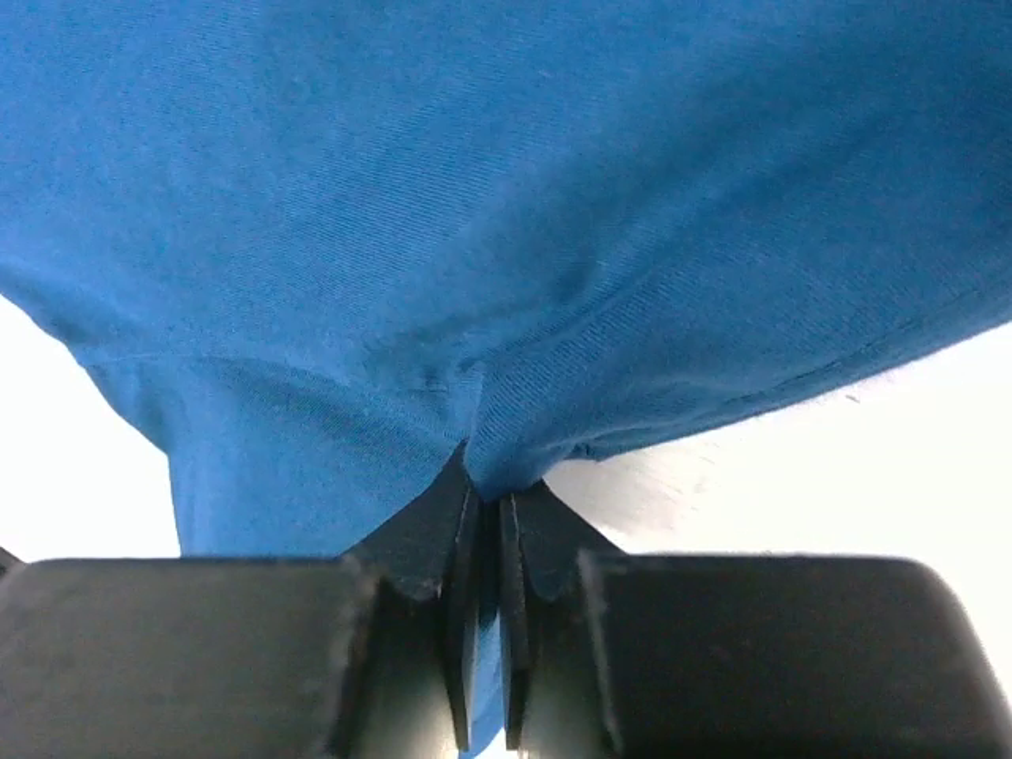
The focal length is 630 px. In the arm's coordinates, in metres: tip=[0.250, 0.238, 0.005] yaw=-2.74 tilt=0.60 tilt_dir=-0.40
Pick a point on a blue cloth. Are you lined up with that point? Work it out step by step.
Blue cloth: at (339, 241)
Spot straight below the gripper: (490, 455)
Offset right in the picture ≈ -0.031 m
Offset up in the picture ≈ 0.050 m
Picture right, in the arm's axes = (cos(yaw), sin(yaw)) = (cos(-2.74), sin(-2.74)) = (-0.920, -0.391)
Picture up, in the arm's axes = (-sin(yaw), cos(yaw)) = (0.391, -0.920)
Move = offset right * picture right + offset up * picture up = -0.031 * (-0.920, -0.391) + 0.050 * (0.391, -0.920) = (0.048, -0.034) m
New position = tip + move = (0.250, 0.238) + (0.048, -0.034) = (0.298, 0.204) m
Length of the move = sqrt(0.048^2 + (-0.034)^2) = 0.059 m
Lined up (within 0.02 m)? 0.059 >= 0.02, so no
